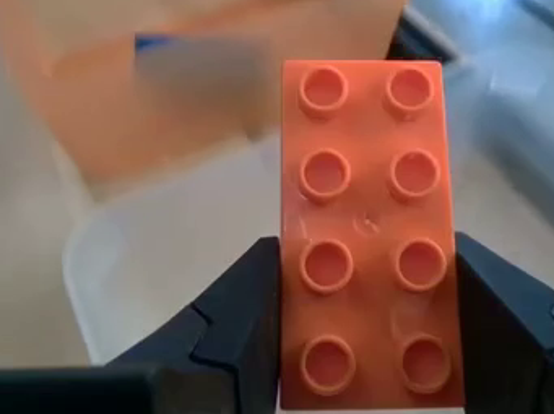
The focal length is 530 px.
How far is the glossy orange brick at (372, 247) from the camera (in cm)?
9.2
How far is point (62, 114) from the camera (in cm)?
20.9
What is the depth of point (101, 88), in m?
0.206
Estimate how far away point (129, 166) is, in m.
0.244
